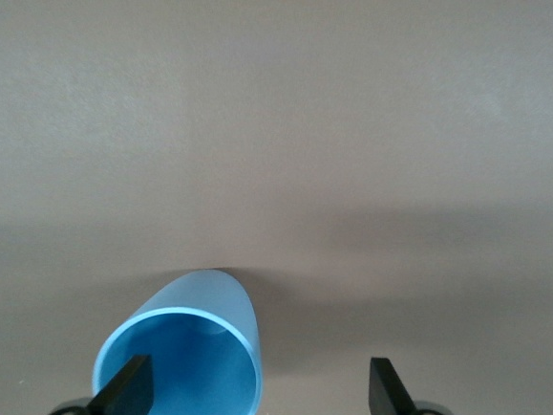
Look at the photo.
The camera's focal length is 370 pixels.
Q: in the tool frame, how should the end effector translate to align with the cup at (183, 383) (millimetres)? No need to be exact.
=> left by 53 mm and down by 41 mm
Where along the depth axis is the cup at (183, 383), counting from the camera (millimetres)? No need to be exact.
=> 225 mm
